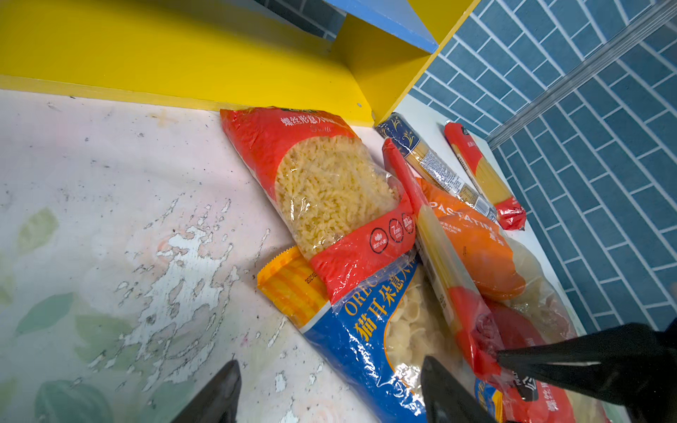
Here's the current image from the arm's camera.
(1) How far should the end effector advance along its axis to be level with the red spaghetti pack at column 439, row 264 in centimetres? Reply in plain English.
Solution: Something like 11.9 cm.
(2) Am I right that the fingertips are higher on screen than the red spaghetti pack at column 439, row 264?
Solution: No.
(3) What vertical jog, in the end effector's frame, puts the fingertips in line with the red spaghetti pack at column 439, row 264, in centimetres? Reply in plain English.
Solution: In the gripper's frame, the vertical correction needed to align with the red spaghetti pack at column 439, row 264 is 3.5 cm down.
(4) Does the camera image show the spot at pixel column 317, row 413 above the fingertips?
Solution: No.
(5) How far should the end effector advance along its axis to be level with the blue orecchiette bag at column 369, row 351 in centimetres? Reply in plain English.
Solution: Something like 6.6 cm.
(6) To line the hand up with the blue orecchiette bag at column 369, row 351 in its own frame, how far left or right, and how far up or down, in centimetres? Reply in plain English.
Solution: The gripper should go 3.4 cm right and 7.5 cm down.
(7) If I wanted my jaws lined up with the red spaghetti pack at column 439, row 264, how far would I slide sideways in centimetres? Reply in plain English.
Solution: Estimate: 10.4 cm right.
